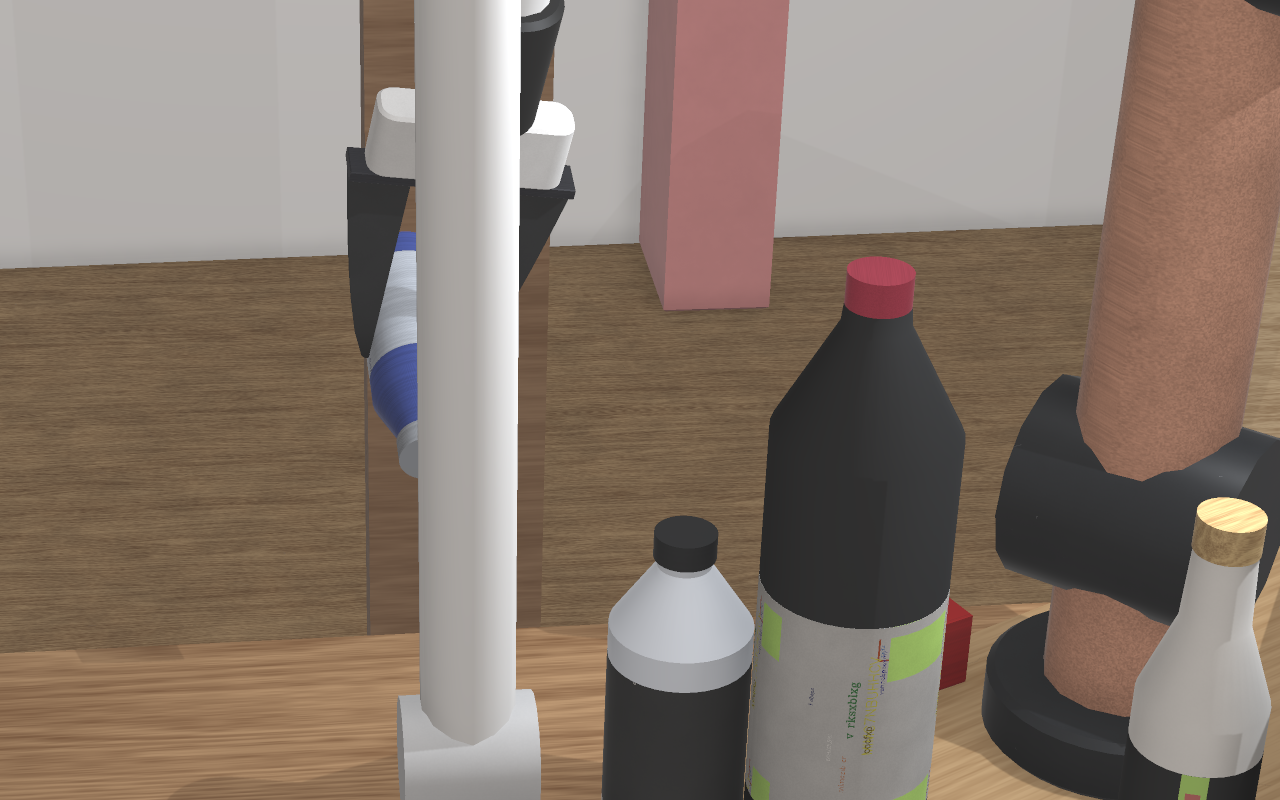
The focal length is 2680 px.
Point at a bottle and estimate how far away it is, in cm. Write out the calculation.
Position in the image: (678, 676)
Edge pixels: (607, 656), (751, 662)
Apparent size = sqrt((751 - 607)^2 + (662 - 656)^2) = 144 px
Physical size ≈ 6.8 cm
Depth = focal length * physical size / apparent size = 2680 * 6.8 / 144 = 126.6 cm
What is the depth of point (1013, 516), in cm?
132.7
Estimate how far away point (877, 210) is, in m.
4.116
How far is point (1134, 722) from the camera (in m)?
1.191
